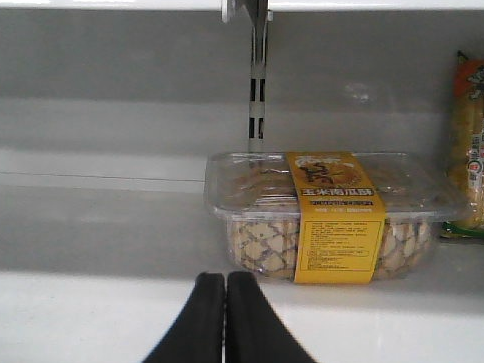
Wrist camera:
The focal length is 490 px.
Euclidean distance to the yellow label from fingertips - 31.9 cm
